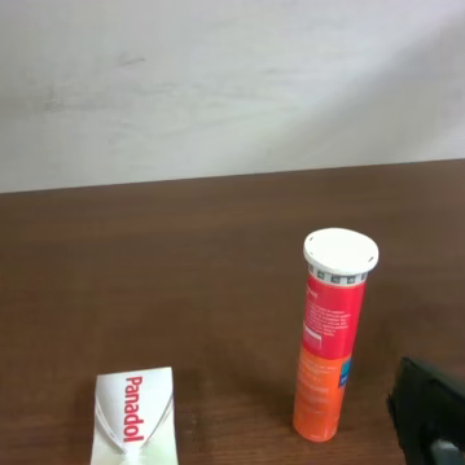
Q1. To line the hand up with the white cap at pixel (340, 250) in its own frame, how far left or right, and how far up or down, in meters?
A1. To center the white cap at pixel (340, 250) on the tool axis, the gripper moves 0.071 meters right and 0.023 meters down.

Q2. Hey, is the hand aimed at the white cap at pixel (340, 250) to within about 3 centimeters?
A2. No.

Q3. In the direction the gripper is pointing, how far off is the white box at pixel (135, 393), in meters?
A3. Along where the gripper points, the separation between its tips and the white box at pixel (135, 393) is 0.121 meters.

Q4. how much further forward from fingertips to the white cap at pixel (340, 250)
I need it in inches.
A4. The gripper's remaining advance to be level with the white cap at pixel (340, 250) is 4.2 inches.

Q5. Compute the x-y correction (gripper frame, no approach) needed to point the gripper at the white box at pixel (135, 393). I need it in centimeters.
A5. In the tool frame, pointing the fingers straight at the white box at pixel (135, 393) calls for a shift of 3.5 centimeters left and 13.3 centimeters down.

